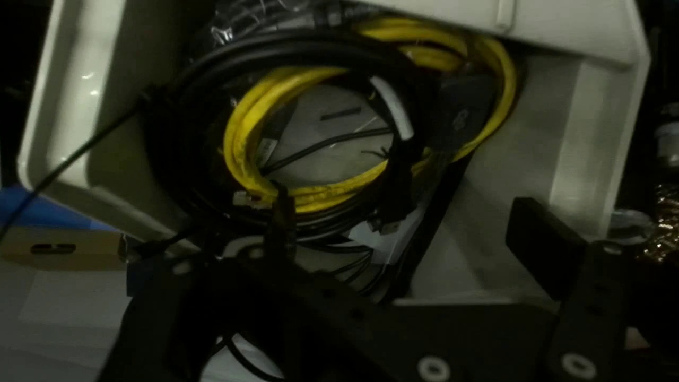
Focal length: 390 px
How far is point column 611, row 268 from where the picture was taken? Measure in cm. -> 10.3 cm
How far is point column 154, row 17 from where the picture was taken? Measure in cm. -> 18.6 cm
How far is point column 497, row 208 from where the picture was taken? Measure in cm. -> 20.2 cm
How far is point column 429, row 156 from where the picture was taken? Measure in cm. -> 23.4 cm
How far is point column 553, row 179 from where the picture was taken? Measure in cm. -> 16.2 cm
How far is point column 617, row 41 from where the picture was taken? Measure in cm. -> 15.0 cm
